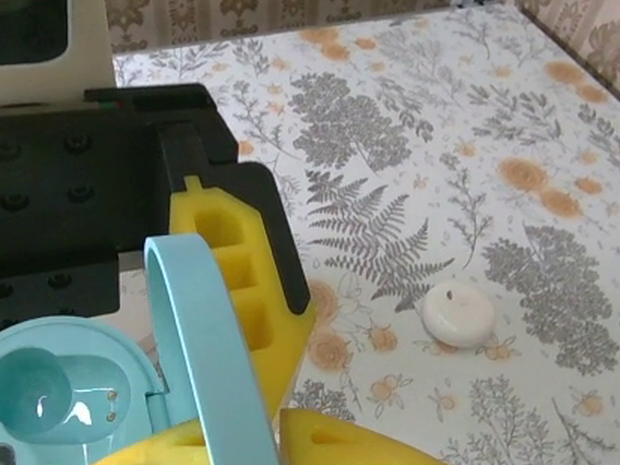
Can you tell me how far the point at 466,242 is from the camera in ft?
1.577

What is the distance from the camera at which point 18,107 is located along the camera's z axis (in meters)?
0.137

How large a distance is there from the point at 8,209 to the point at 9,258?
0.016 meters

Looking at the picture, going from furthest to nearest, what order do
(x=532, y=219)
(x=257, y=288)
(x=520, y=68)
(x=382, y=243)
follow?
1. (x=520, y=68)
2. (x=532, y=219)
3. (x=382, y=243)
4. (x=257, y=288)

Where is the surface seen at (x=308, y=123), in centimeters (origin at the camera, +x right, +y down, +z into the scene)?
(-0.2, -10.5, 56.3)

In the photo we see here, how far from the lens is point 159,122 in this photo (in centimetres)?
14.4

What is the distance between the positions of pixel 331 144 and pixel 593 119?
266 millimetres

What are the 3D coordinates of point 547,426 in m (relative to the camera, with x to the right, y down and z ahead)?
(0.148, 0.122, 0.386)

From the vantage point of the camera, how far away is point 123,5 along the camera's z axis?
0.658m

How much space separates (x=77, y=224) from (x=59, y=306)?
0.027 metres

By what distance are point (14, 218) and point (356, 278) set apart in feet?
1.082

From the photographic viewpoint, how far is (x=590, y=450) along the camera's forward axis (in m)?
0.378

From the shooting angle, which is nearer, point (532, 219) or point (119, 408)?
point (119, 408)

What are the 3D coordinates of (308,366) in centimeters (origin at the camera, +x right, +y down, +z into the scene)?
(-0.2, 9.0, 39.7)

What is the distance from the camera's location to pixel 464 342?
408mm

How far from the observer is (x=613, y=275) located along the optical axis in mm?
471

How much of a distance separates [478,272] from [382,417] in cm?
14.6

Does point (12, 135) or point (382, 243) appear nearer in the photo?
point (12, 135)

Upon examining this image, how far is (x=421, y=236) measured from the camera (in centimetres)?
48.2

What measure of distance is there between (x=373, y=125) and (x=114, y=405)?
0.496 meters

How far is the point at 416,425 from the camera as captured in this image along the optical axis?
37.8 cm

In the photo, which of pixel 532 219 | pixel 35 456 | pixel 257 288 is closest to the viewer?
pixel 35 456

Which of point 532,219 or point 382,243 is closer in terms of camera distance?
point 382,243
